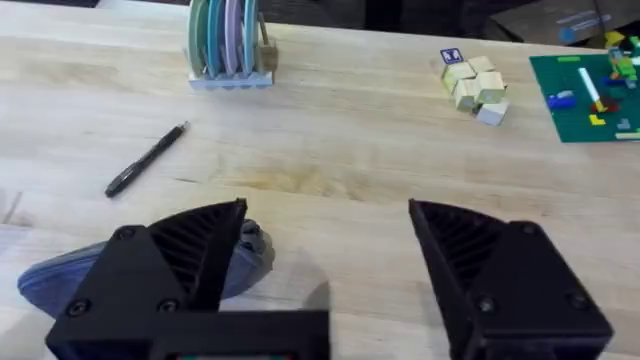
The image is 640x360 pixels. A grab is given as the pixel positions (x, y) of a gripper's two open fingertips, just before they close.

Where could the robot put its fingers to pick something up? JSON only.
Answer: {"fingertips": [[591, 93], [610, 129]]}

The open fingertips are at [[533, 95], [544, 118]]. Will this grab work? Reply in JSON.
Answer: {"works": false, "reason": "misses"}

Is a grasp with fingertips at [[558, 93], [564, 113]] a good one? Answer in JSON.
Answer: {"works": true}

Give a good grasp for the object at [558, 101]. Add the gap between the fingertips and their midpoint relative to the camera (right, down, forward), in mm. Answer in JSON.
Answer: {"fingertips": [[553, 87], [565, 119]], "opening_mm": 58, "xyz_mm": [338, -103, 526]}

